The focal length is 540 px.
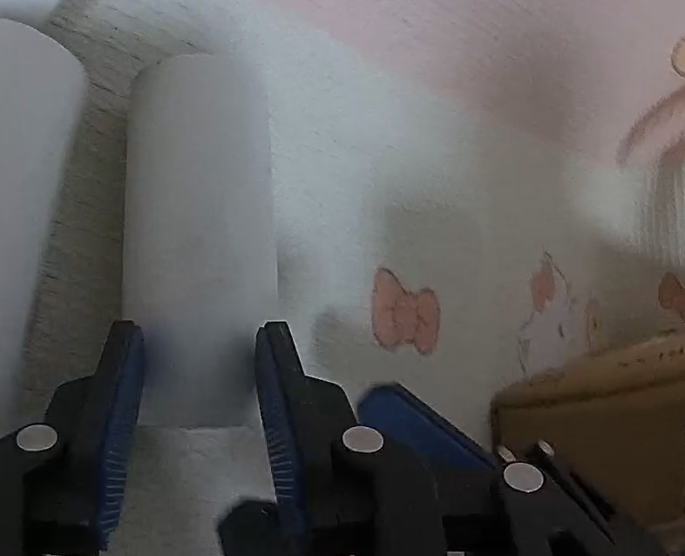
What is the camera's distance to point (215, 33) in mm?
186

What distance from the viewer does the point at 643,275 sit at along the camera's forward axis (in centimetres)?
50.0

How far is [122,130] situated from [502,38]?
0.982 feet

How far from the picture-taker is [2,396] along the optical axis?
9.1 centimetres

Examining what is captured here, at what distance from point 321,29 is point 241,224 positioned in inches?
5.75

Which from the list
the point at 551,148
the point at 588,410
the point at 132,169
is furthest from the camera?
the point at 551,148

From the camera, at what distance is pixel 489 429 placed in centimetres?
29.2

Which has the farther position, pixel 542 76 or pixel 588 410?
pixel 542 76

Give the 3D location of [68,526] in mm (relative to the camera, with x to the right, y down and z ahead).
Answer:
(-36, 37, 64)

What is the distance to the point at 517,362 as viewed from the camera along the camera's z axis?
0.331 metres

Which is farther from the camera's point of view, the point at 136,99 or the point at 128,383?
the point at 136,99

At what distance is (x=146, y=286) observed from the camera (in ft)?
0.414

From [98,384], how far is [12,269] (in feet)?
0.101

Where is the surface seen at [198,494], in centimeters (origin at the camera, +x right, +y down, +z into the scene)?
(-4.1, 6.9, 15.4)

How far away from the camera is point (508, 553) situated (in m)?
0.068

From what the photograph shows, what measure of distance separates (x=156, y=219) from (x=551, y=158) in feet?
1.332

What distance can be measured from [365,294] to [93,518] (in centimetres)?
16.9

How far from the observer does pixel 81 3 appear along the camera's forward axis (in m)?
0.143

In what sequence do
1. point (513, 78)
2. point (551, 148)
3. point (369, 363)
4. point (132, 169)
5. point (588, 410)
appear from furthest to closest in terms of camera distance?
point (551, 148) > point (513, 78) > point (588, 410) > point (369, 363) > point (132, 169)

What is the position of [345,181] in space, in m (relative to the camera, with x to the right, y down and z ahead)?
(0.002, -0.041, 0.229)

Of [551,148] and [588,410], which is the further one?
[551,148]

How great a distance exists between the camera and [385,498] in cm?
7.4

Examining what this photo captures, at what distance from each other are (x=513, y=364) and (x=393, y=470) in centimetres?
26.8
